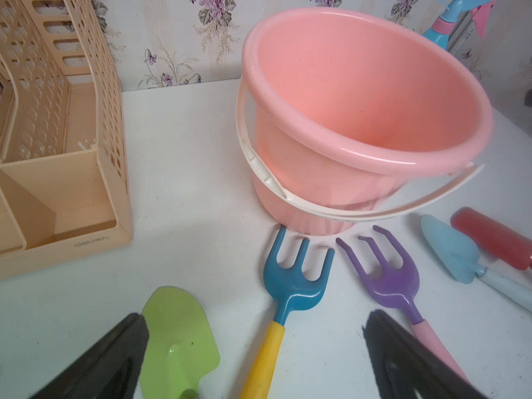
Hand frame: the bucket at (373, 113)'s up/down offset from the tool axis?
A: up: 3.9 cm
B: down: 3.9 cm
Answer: A: up: 3.9 cm
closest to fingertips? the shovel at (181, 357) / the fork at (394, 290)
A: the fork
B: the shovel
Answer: B: the shovel
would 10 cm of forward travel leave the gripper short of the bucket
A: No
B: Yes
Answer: B: Yes
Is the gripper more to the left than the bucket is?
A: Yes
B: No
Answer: A: Yes
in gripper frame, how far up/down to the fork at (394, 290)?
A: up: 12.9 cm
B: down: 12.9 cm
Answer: B: down: 12.9 cm
